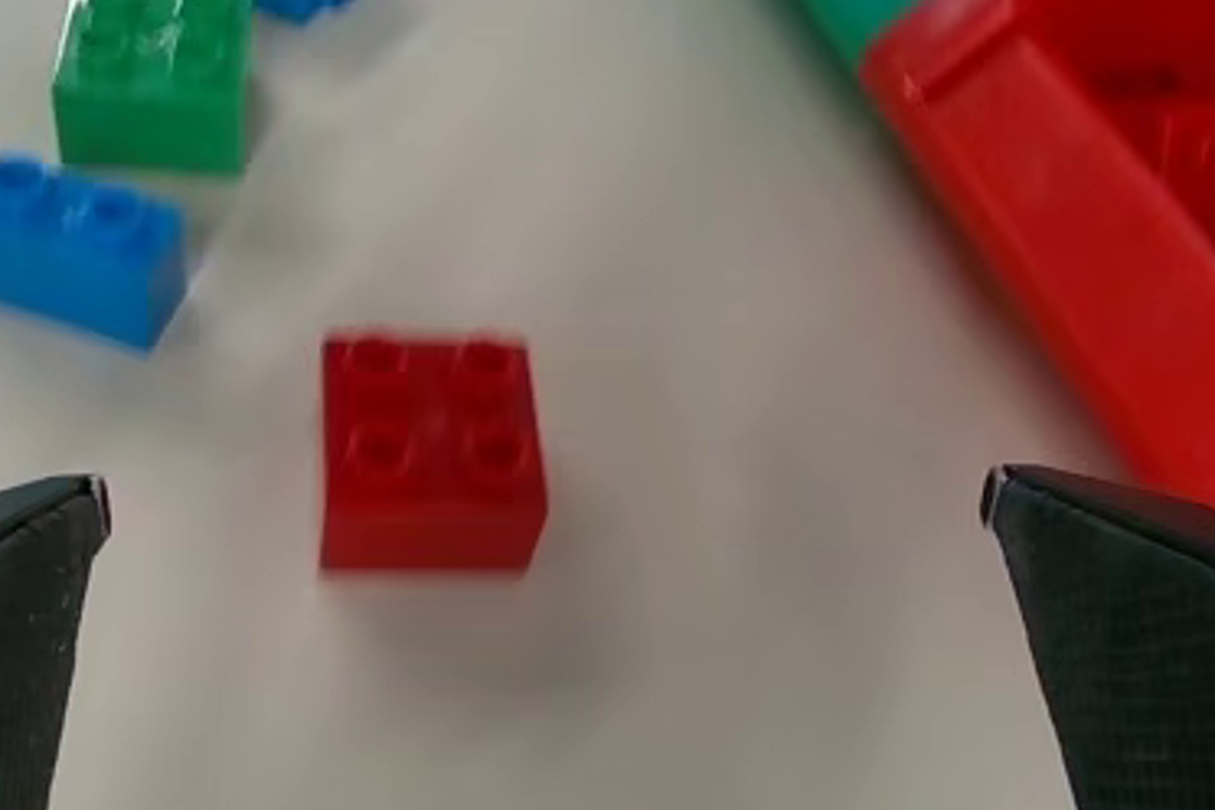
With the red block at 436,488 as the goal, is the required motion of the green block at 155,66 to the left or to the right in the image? right
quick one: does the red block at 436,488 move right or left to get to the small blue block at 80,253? left
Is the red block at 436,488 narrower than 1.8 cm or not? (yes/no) no
